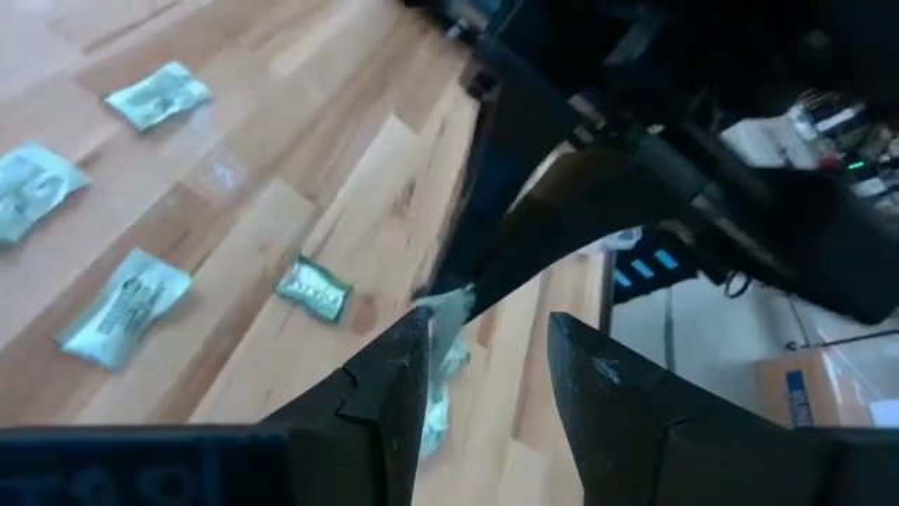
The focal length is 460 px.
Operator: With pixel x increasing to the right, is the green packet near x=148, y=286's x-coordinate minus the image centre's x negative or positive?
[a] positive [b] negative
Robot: [b]
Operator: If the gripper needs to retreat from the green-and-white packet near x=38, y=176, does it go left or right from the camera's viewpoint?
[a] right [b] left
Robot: [a]
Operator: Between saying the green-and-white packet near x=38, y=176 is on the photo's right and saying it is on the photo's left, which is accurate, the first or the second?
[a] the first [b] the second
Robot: [b]
